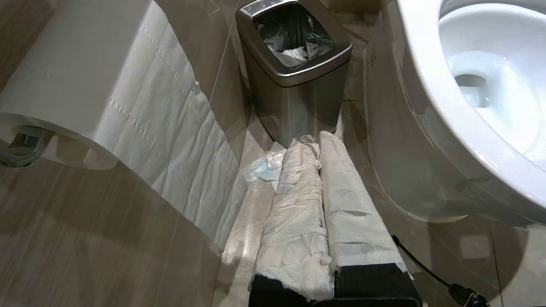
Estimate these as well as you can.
closer: pixel (110, 305) or the large white paper roll near (71, 75): large white paper roll near (71, 75)
pixel (31, 65) depth (m): 0.159
camera range to pixel (508, 196) (m): 0.332
sensor-to-pixel (112, 54) distance (m): 0.176
pixel (474, 277) distance from lens (m): 0.633
pixel (193, 196) camera distance (m): 0.288
pixel (63, 35) range from camera (m): 0.169
